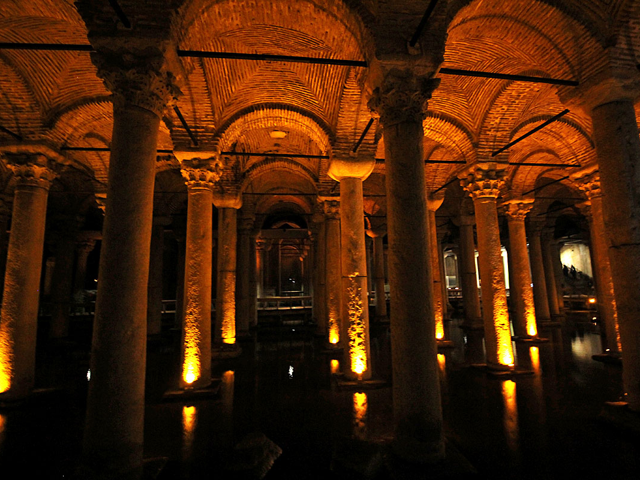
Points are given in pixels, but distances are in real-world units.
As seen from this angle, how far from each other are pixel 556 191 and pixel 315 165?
1180 centimetres

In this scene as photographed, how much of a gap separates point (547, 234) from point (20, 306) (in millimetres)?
19575

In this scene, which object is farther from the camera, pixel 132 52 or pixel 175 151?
pixel 175 151

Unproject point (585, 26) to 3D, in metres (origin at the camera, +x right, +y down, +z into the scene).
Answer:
(3.65, -2.93, 4.94)

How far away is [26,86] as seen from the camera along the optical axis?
6.62 meters

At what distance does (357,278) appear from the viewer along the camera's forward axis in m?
7.27

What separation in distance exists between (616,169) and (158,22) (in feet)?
19.2

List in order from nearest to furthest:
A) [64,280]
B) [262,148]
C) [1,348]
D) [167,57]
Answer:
[167,57], [1,348], [262,148], [64,280]

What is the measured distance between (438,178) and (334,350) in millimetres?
6200

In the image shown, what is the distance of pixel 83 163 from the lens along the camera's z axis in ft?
33.9

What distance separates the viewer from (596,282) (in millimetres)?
11023

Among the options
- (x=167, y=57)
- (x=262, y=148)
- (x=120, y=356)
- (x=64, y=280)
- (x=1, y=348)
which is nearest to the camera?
(x=120, y=356)

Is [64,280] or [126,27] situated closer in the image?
[126,27]

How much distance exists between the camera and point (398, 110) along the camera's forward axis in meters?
4.28

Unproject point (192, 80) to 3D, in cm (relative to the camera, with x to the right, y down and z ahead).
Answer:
(-228, -287, 664)

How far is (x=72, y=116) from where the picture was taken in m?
7.22

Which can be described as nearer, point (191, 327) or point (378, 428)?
point (378, 428)

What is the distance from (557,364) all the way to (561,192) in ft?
37.7

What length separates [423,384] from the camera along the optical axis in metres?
3.80

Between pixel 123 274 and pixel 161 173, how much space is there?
11.0 meters

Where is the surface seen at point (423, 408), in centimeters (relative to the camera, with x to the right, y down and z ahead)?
(107, 174, 376)

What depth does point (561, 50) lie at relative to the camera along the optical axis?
5.36 meters

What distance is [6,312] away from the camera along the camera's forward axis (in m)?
6.53
